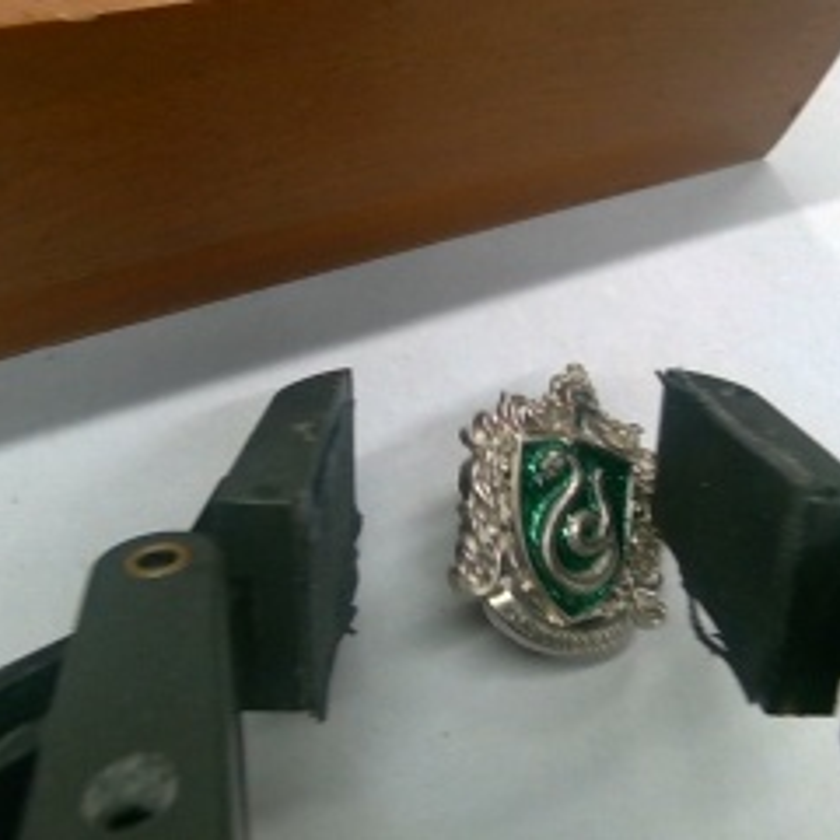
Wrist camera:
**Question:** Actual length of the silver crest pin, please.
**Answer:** 3.7cm

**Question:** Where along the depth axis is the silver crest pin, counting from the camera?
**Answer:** 10.5cm

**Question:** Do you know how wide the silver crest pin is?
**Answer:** 2.5cm

